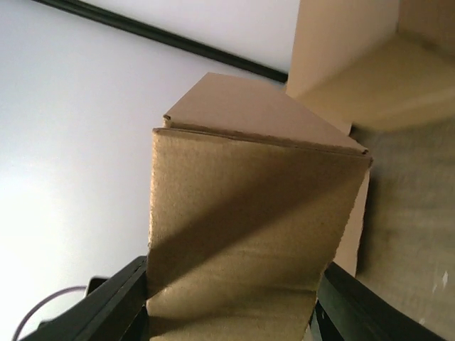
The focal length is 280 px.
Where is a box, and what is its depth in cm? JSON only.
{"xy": [257, 180], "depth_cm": 6.7}
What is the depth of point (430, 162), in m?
0.368
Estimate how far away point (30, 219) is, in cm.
67.9
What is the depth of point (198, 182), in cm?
6.7
